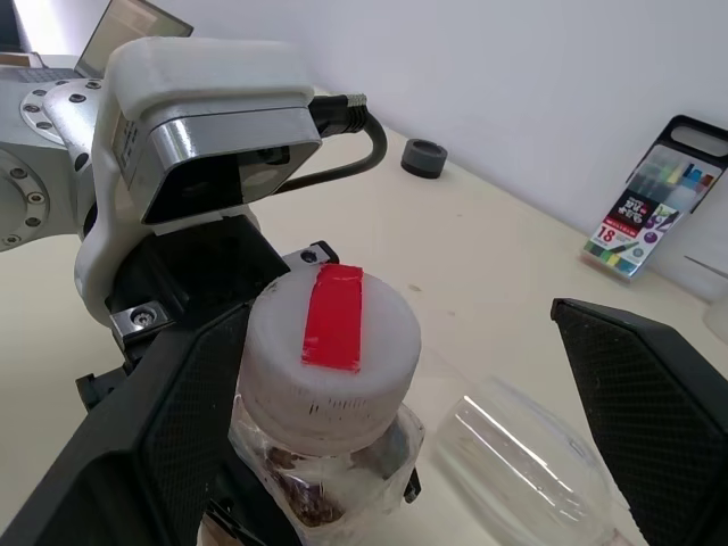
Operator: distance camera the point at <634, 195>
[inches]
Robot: 21.3 in
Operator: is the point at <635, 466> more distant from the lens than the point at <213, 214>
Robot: nope
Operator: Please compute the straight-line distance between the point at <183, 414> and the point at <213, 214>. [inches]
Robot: 3.8 in
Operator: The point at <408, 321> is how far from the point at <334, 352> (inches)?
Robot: 0.9 in
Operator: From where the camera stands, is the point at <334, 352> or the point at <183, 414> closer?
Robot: the point at <183, 414>
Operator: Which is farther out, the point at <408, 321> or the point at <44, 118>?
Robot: the point at <44, 118>
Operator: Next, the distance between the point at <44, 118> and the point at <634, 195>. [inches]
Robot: 23.2 in
